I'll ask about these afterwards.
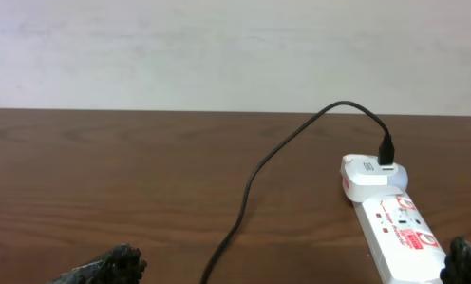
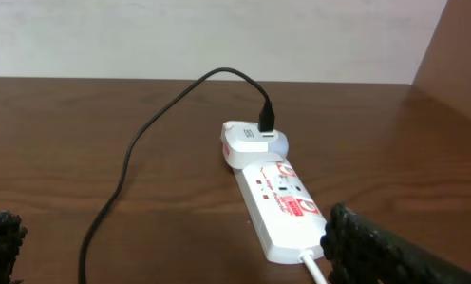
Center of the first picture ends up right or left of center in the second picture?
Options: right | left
left
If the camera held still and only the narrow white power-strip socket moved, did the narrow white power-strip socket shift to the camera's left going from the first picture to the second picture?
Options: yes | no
yes
